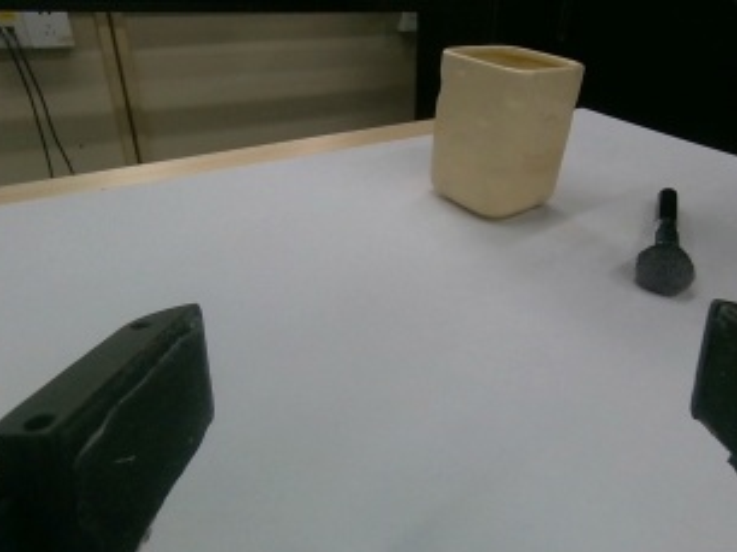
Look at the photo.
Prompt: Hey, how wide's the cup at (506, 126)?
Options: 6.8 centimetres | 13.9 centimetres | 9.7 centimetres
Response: 9.7 centimetres

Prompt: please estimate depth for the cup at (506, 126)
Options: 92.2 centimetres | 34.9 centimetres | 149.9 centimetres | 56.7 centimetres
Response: 34.9 centimetres

